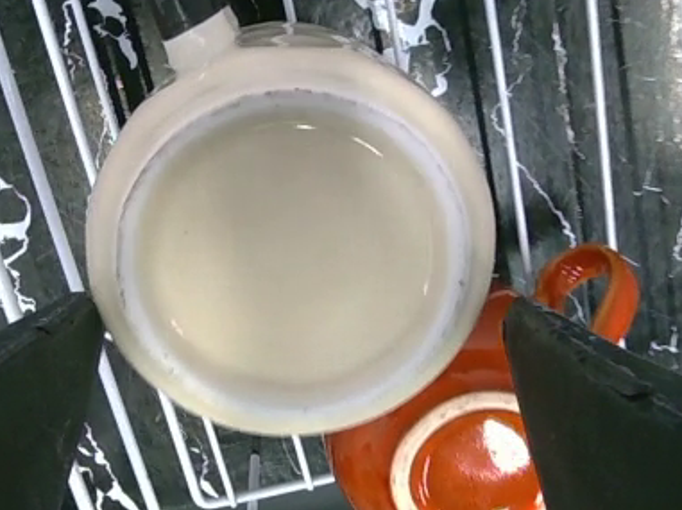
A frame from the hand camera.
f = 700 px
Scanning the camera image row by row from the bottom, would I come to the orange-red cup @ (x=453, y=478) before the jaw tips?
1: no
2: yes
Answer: 2
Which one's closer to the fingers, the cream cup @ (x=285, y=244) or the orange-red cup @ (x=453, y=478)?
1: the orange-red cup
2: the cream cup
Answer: 2
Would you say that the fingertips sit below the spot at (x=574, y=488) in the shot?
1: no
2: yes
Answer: 1
